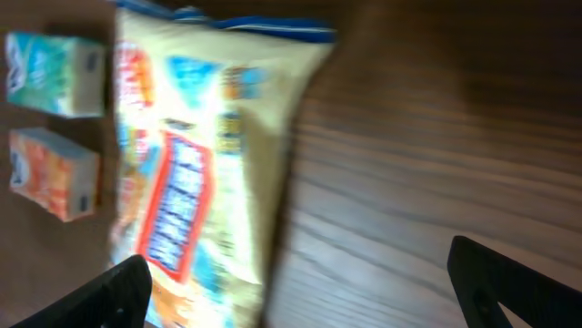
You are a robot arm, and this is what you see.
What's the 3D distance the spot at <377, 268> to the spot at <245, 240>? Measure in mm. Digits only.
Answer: 76
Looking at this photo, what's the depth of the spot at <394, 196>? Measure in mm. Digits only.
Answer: 156
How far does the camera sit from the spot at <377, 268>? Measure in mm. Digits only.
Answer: 166
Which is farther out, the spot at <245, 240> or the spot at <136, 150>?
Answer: spot at <136, 150>
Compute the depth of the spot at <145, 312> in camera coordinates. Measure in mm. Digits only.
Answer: 93
